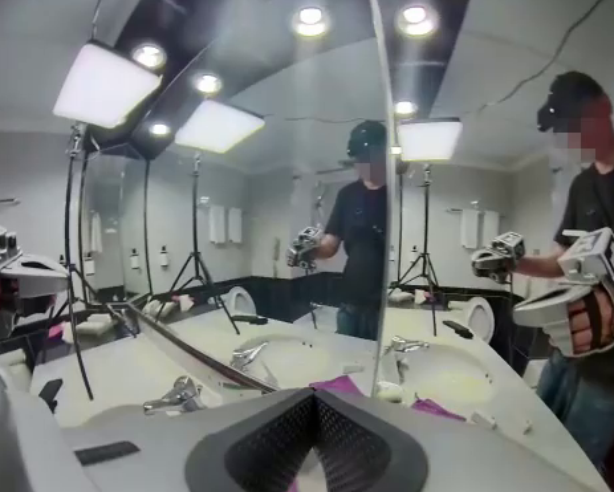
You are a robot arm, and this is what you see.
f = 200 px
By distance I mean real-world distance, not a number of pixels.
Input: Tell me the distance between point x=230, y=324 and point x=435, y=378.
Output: 1.09 meters
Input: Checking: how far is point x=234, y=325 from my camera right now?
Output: 0.98 meters
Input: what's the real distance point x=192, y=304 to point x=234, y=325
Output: 0.62 meters
